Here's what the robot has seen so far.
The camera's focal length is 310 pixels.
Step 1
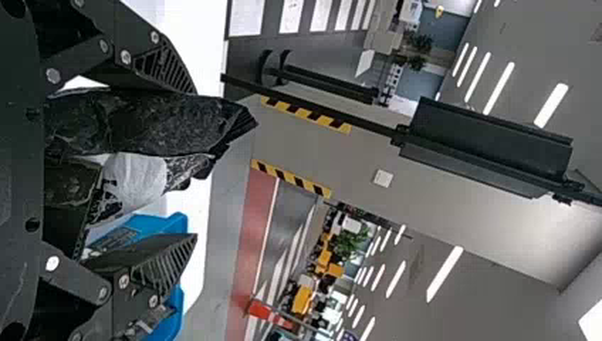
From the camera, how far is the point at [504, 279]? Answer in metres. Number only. 3.09
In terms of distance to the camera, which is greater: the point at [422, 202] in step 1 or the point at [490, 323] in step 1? point at [490, 323] in step 1
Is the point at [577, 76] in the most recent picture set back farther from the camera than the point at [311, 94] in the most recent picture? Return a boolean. true
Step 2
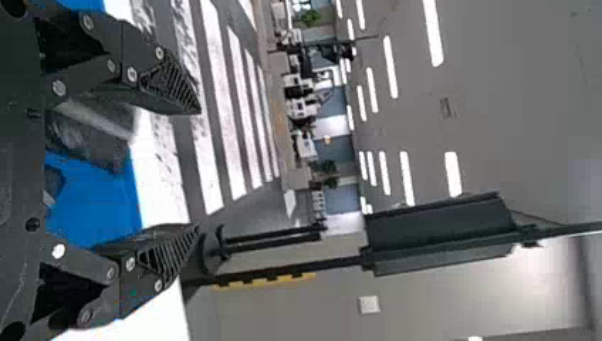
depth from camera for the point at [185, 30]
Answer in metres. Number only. 2.52
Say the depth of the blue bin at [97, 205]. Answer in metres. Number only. 0.27
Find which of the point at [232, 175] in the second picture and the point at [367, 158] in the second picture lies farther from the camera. point at [367, 158] in the second picture
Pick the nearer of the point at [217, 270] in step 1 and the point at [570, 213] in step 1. point at [570, 213] in step 1
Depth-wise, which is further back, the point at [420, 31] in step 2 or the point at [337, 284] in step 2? point at [420, 31] in step 2
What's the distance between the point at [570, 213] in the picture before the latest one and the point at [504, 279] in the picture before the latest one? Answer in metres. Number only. 1.33
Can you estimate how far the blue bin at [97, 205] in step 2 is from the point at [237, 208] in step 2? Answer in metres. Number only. 3.06
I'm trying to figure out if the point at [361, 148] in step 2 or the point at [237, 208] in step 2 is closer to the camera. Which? point at [237, 208] in step 2
